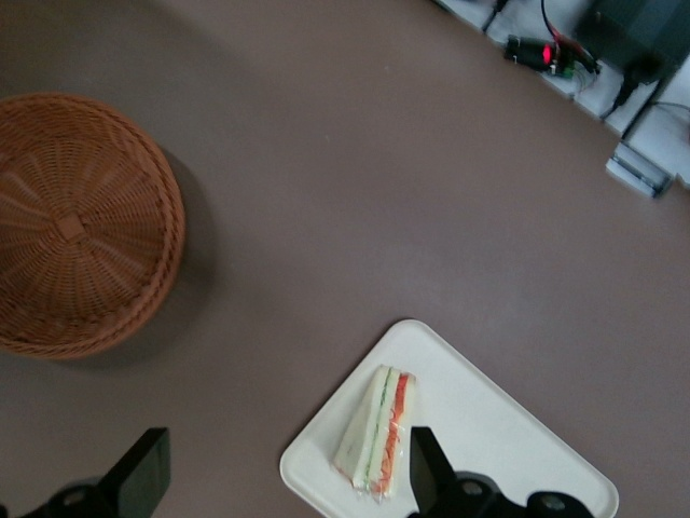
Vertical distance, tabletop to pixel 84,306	1.6 centimeters
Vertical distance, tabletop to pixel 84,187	1.9 centimeters
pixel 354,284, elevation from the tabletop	0.0 centimeters
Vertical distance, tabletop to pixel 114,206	1.9 centimeters
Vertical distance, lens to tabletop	51.6 centimeters
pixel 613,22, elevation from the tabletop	5.4 centimeters
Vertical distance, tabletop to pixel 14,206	1.7 centimeters
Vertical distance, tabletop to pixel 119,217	1.9 centimeters
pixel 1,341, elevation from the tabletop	5.5 centimeters
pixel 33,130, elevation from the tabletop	2.9 centimeters
